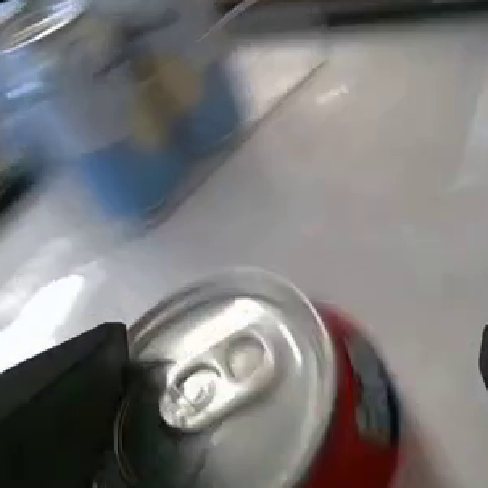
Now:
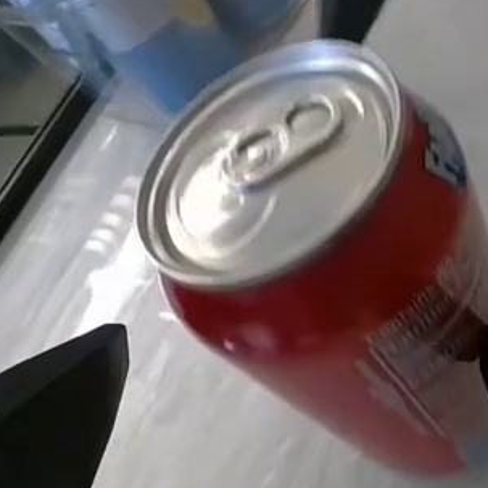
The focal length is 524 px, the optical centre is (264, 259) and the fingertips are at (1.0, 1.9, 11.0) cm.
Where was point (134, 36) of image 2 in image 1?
[89, 144]
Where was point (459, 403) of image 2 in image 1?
out of view
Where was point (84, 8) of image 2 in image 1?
[44, 112]
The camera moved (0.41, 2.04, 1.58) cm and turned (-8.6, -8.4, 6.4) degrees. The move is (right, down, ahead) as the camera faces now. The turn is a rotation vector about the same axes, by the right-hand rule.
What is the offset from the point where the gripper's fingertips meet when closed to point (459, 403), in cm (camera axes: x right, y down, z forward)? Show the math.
In image 1: out of view, so can't triangulate
Estimated depth ≈ 11.8 cm
Right of the camera = (x − centre x) × depth ÷ focal length = (459 − 264) × 11.8 ÷ 524 = 4.4 cm
Down from the camera = (y − centre y) × depth ÷ focal length = (403 − 259) × 11.8 ÷ 524 = 3.2 cm
Offset = (right, down, depth) − fingertips = (4.4, 3.2, 11.8) − (1.0, 1.9, 11.0) = (3.4, 1.3, 0.8) cm
Between the fingers? maybe
